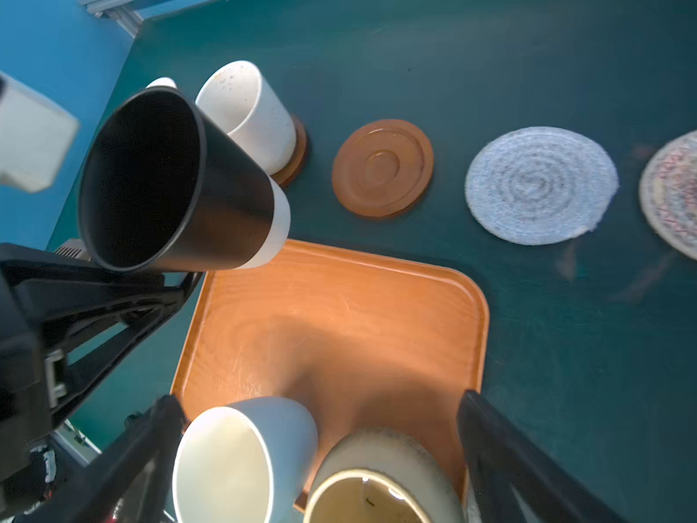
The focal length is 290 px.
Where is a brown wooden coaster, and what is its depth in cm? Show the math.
Pixel: (384, 162)
Endpoints: (345, 206), (421, 131)
Apparent span = √((421 − 345)² + (206 − 131)²) = 107 px
True span ≈ 10.8 cm
Depth = focal length × true span ÷ apparent span = 290 × 10.8 ÷ 107 = 29.3 cm
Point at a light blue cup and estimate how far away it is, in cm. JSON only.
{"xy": [247, 446], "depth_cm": 26.6}
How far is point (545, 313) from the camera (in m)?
0.24
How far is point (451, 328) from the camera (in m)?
0.26
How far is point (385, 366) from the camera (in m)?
0.27
